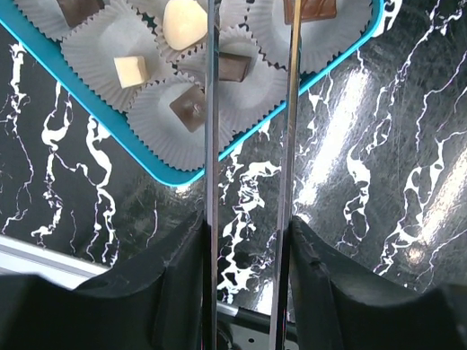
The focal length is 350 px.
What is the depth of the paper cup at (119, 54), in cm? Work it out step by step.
Actual span ≈ 6.0 cm
Opposite edges: (85, 82), (151, 30)
Apparent span = √((151 - 85)² + (82 - 30)²) = 84 px
Depth = focal length · actual span / apparent span = 350 · 6.0 / 84 = 25.0 cm
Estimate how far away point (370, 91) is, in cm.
26.5
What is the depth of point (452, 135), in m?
0.27
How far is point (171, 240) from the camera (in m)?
0.11
